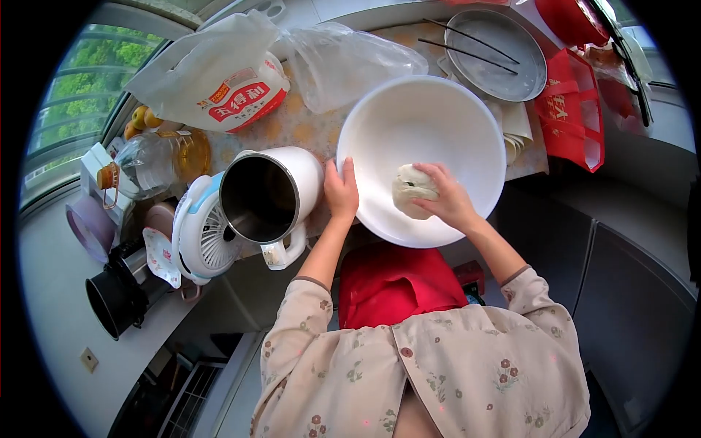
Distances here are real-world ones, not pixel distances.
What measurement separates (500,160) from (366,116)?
294 mm

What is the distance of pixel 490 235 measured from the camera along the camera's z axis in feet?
1.112

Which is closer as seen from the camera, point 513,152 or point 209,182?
point 209,182

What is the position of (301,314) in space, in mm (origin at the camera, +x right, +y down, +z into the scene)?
(-94, 129, 318)

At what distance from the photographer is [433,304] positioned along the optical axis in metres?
0.412

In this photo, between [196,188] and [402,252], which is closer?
[196,188]

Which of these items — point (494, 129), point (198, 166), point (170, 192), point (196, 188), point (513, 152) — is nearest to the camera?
point (196, 188)

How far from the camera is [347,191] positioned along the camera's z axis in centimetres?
40.8

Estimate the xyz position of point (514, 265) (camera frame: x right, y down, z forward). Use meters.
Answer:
(0.262, 0.060, 0.320)

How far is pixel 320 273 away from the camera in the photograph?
382 millimetres

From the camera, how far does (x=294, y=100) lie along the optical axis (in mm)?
465

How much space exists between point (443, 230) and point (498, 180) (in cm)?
16.6

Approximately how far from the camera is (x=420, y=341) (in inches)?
9.46

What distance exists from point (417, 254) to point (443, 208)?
249mm

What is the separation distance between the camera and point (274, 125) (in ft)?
1.600

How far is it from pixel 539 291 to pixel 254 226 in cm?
53.4

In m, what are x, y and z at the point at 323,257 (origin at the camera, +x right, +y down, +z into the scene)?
(-0.069, 0.047, 0.389)

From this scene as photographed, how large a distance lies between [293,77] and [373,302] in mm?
557

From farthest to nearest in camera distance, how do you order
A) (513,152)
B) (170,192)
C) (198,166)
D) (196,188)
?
(170,192) > (198,166) > (513,152) > (196,188)

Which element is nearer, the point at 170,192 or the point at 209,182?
the point at 209,182

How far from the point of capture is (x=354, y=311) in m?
0.462

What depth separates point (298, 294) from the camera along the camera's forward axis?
0.331 meters

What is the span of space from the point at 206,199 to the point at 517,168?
753mm
